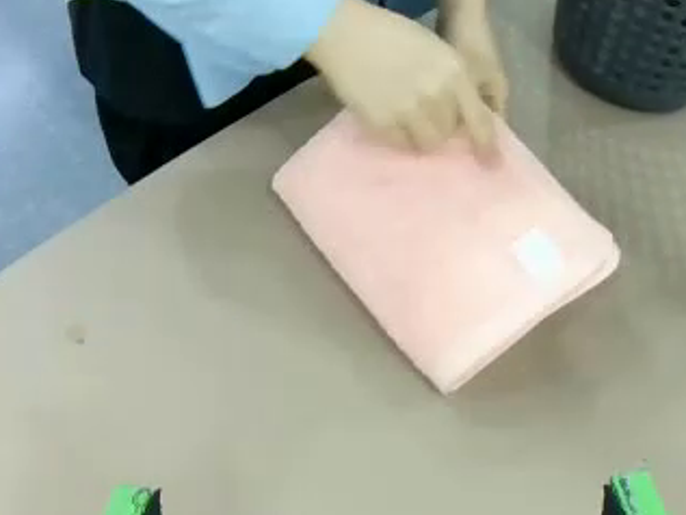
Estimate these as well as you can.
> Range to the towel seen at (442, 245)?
62.8 cm.
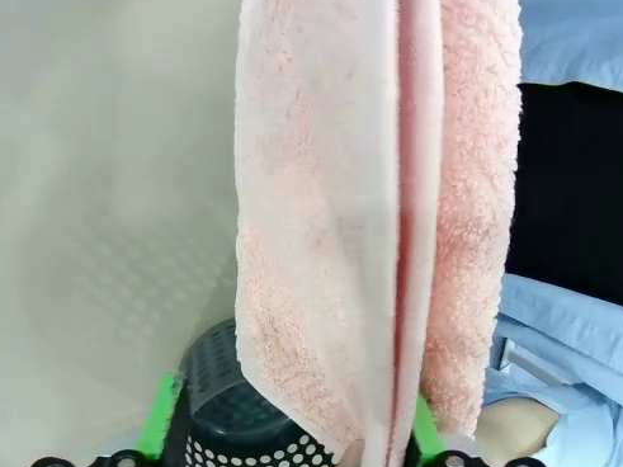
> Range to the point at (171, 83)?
47.2 cm.
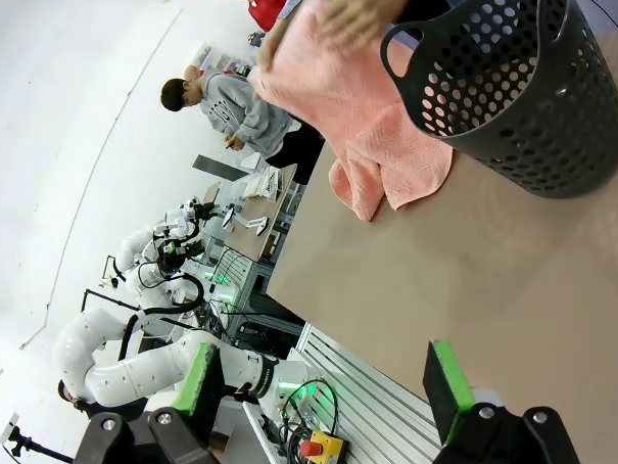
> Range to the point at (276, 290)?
113.3 cm.
